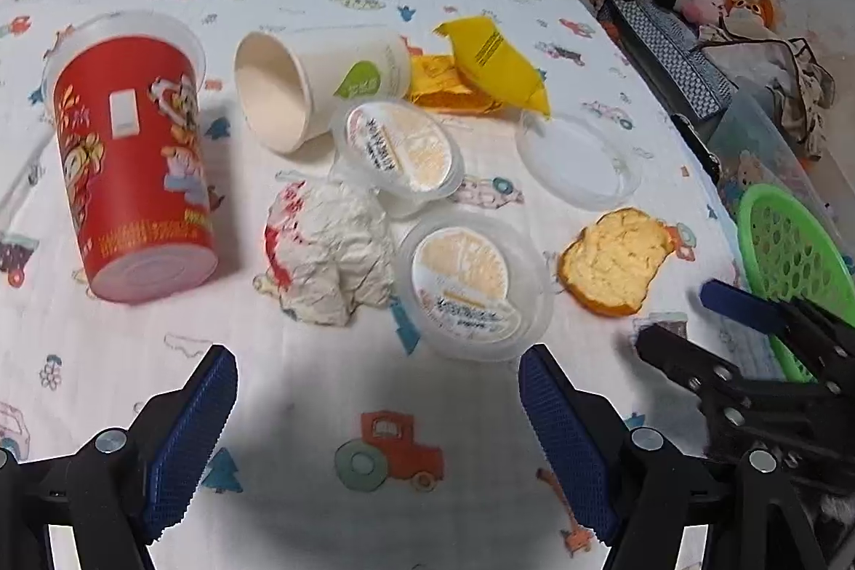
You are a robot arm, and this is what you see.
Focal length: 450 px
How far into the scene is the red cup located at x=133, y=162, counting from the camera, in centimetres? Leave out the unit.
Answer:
15.0
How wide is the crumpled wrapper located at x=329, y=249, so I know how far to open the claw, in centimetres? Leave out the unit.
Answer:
4.9
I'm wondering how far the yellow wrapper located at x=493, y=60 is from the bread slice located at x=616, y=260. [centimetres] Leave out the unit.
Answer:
13.5
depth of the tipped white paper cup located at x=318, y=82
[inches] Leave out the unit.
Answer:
8.0
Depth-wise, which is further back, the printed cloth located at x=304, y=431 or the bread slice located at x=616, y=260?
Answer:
bread slice
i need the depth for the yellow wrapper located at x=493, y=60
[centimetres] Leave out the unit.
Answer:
24.4
